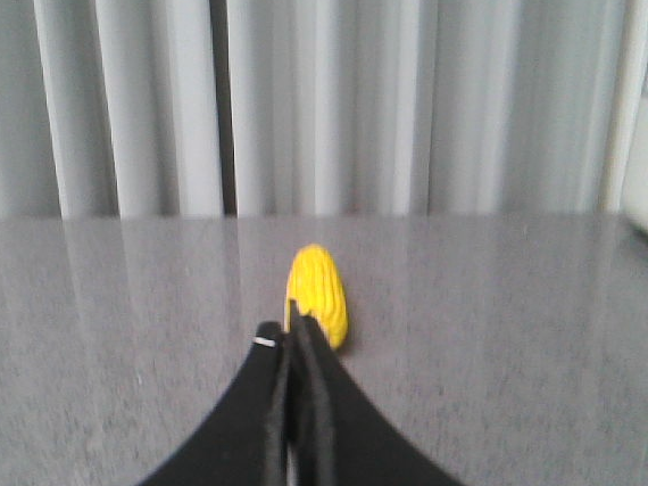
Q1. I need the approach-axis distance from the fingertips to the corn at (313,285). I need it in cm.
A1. 32.1

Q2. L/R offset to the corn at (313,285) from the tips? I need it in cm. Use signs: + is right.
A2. 2.2

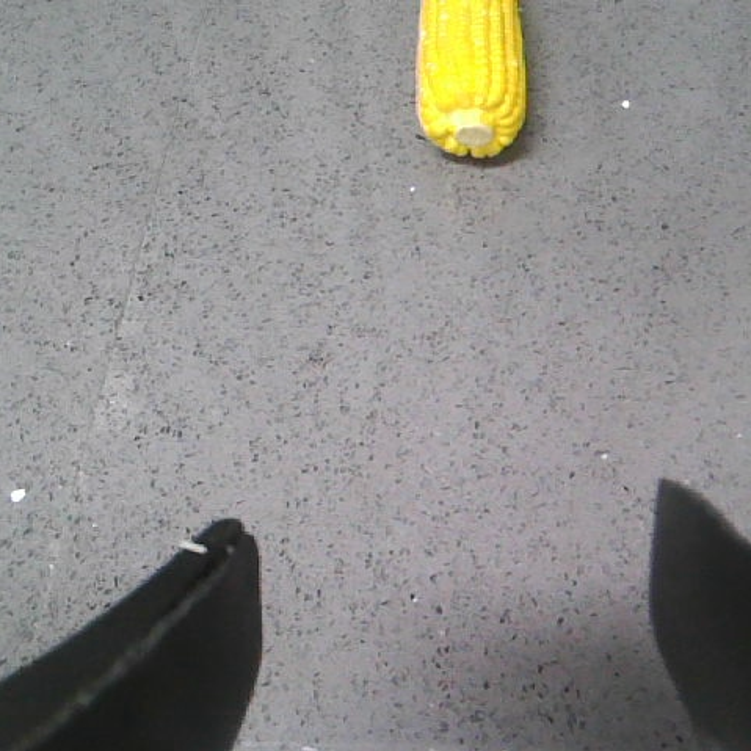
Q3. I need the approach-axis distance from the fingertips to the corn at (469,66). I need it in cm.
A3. 27.3

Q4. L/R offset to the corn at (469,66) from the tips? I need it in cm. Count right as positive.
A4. 0.6

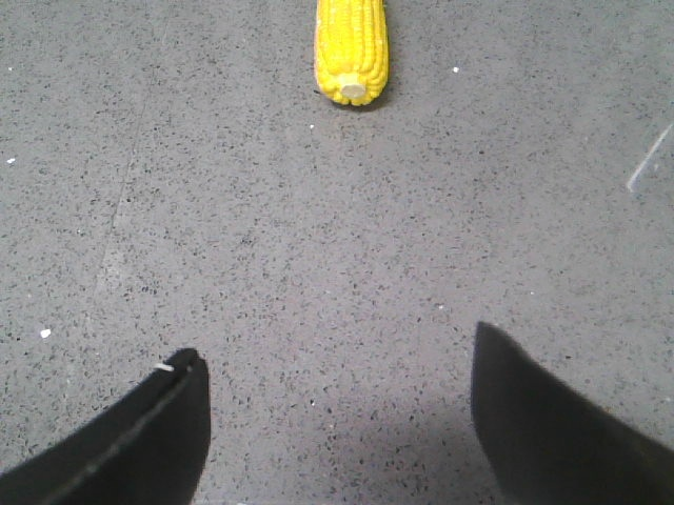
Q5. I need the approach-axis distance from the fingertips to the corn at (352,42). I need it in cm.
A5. 27.3

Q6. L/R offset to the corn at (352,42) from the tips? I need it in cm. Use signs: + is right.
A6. 0.7

